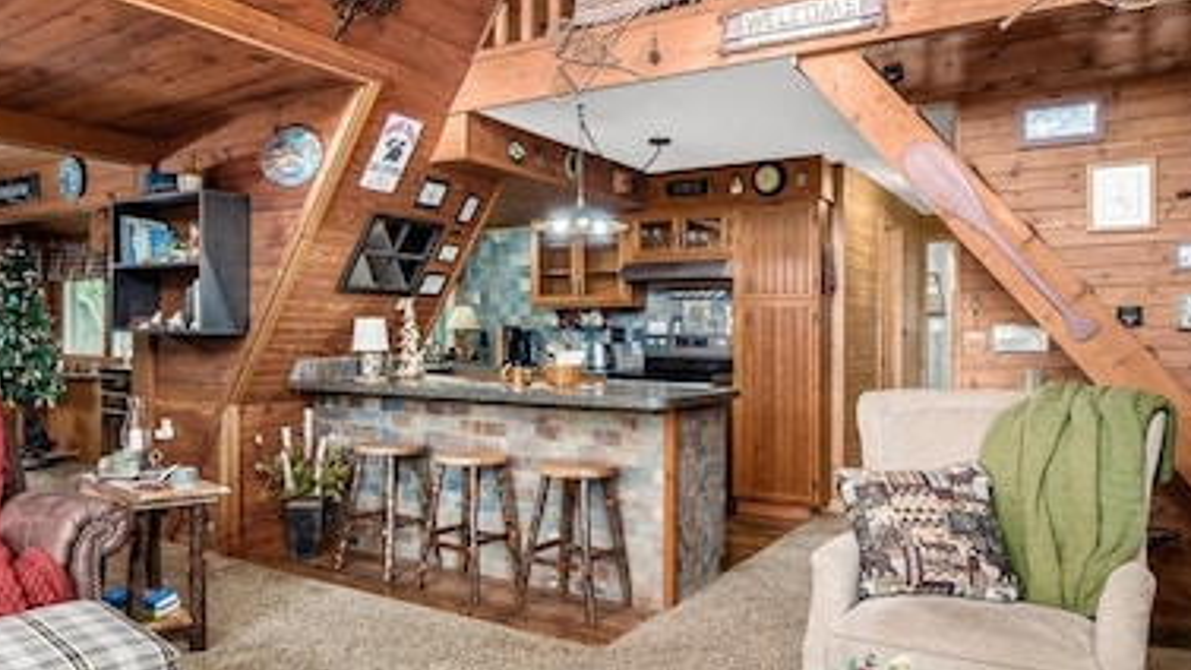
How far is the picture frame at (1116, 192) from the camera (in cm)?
378.1
